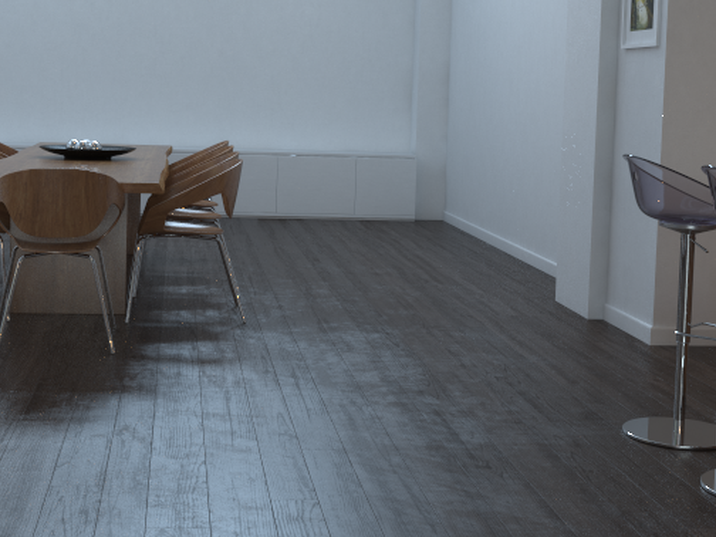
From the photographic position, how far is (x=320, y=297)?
24.3 feet

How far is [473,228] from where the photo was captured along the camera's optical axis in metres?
10.9

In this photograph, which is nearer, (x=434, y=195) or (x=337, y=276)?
(x=337, y=276)

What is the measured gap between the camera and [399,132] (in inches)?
483

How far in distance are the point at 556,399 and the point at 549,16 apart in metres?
4.31

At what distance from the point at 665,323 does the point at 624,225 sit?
64cm

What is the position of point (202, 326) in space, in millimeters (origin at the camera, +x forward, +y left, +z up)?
(6410, 789, -289)

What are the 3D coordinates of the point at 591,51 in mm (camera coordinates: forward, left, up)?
(6935, -1293, 1199)

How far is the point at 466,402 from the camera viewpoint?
504 cm

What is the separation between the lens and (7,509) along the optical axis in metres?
3.61

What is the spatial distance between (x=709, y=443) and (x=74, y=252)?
2.86 meters

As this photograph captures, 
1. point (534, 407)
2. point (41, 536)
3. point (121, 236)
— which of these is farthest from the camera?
point (121, 236)

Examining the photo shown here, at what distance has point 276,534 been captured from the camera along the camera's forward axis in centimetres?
350

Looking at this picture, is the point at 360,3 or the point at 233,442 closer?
the point at 233,442

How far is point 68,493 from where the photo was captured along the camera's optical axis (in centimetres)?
376

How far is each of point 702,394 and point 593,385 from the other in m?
0.44

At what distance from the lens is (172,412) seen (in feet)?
15.5

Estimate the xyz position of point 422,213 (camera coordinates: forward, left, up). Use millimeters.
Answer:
(12114, -619, 528)

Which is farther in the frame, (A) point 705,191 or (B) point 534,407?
(B) point 534,407

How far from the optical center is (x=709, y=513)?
12.5 ft

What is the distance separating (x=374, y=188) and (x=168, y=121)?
81.7 inches

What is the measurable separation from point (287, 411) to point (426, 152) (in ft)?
24.5

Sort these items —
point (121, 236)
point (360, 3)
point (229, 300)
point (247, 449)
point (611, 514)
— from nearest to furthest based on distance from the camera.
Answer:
1. point (611, 514)
2. point (247, 449)
3. point (121, 236)
4. point (229, 300)
5. point (360, 3)
